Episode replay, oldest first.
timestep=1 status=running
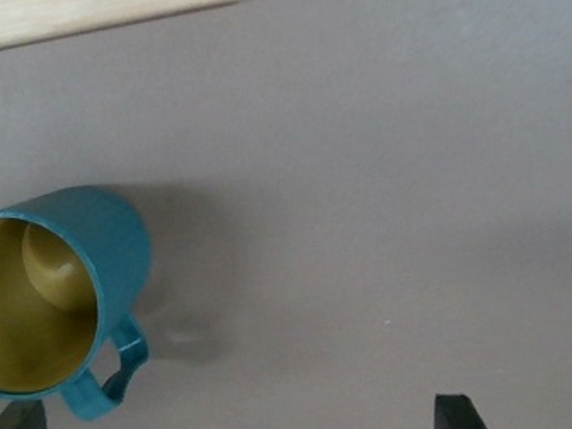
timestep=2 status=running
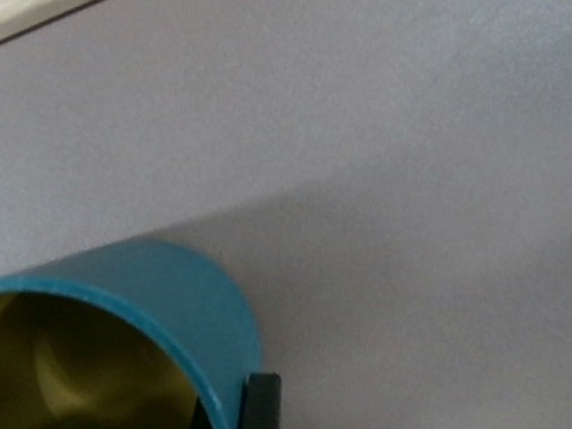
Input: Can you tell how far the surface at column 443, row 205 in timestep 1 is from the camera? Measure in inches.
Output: 14.2
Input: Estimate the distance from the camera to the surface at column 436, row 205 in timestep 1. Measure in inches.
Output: 14.2
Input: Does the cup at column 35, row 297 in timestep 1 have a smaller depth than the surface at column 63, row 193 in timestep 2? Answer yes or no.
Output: no
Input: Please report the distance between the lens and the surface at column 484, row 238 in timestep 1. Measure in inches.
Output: 14.2
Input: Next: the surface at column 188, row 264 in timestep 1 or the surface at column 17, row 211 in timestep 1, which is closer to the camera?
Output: surface at column 17, row 211 in timestep 1
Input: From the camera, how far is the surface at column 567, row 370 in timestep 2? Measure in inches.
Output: 8.4
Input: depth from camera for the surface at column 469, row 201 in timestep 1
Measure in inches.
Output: 14.1
